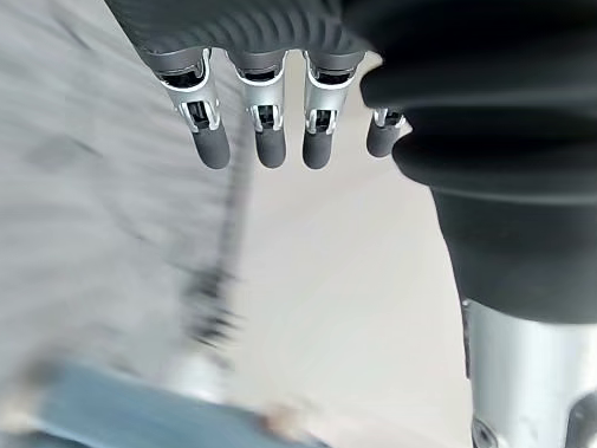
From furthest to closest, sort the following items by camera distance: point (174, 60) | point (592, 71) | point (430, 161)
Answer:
point (174, 60)
point (430, 161)
point (592, 71)

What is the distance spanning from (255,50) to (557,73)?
66 millimetres

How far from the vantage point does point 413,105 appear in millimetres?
70

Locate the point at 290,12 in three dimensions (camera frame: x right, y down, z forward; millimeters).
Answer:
(-2, -44, 76)

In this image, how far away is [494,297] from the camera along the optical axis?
81 millimetres

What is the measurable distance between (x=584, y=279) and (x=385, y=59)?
0.185 feet

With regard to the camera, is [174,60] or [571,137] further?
[174,60]

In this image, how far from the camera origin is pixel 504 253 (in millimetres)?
74

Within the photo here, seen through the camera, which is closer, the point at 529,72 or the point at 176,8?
the point at 529,72

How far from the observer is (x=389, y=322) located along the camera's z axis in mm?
1686

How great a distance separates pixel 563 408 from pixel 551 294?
3.0 cm

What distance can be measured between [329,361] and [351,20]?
178.7cm

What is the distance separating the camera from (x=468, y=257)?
82 mm

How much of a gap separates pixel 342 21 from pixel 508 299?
0.068 m

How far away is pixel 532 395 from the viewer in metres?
0.082

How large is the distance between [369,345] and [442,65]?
175.8 cm

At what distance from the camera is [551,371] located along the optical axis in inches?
3.05

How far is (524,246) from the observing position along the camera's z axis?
0.231ft

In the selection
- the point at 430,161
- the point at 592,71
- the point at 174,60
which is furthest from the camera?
the point at 174,60

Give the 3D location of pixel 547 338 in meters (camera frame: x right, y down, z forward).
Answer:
(0.053, 0.025, 0.076)

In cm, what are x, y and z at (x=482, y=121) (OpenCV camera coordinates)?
(3.3, -1.8, 6.4)

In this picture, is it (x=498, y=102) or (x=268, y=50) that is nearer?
(x=498, y=102)

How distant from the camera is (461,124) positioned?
0.069 m
